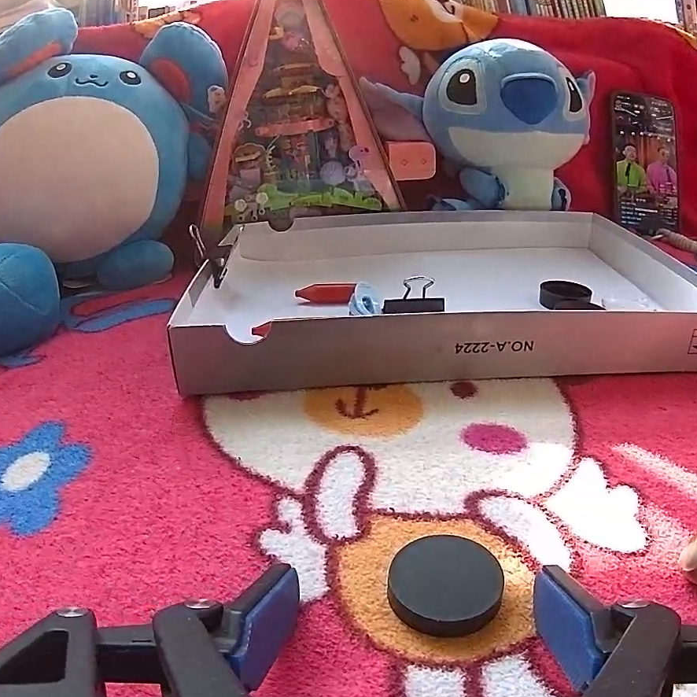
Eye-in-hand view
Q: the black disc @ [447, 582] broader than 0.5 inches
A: Yes.
